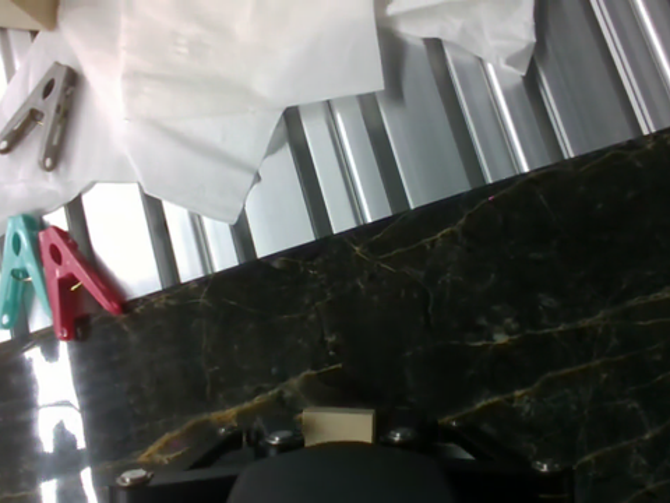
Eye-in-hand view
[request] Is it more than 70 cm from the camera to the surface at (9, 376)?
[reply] No.
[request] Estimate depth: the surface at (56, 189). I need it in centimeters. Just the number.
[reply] 33.0
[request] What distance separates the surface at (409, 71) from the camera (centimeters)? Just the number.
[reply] 31.9
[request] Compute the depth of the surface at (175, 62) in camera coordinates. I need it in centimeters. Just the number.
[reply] 32.5
